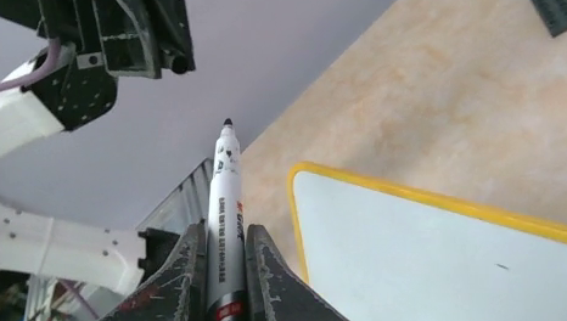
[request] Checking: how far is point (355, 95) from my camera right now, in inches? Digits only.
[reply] 29.5
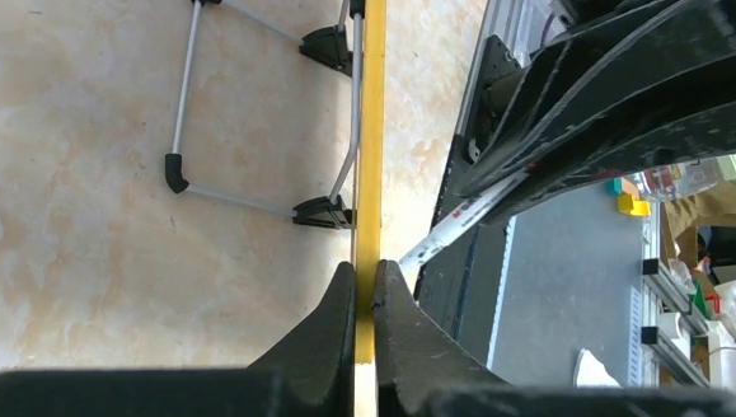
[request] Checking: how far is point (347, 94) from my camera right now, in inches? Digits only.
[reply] 19.4
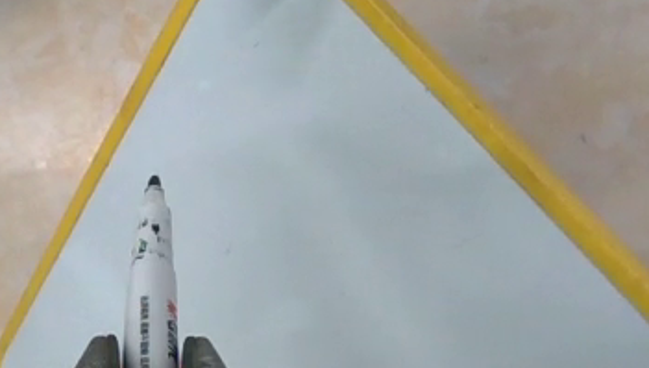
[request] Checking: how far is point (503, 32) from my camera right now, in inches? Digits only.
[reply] 18.1
